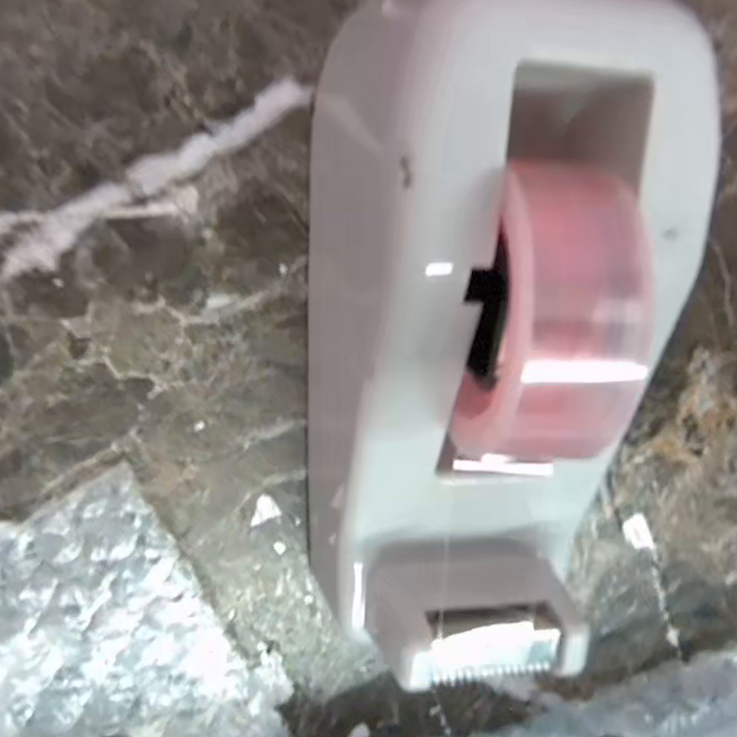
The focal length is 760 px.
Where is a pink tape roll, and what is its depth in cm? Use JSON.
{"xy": [551, 406], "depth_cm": 11.6}
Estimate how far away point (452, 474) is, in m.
0.138
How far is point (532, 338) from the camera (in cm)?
11.0
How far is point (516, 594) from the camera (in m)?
0.145
